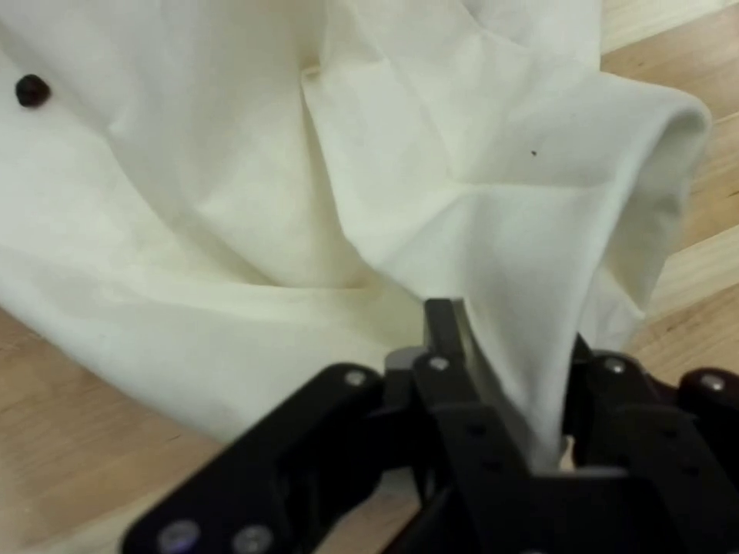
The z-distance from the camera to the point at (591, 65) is 10.7 inches.
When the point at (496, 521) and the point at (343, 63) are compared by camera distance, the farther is the point at (343, 63).
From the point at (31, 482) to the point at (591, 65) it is 12.5 inches.
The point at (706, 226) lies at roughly 11.0 inches from the camera.
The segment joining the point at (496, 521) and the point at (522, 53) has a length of 9.1 inches.
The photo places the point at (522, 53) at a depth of 10.0 inches.
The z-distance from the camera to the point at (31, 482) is 9.7 inches.
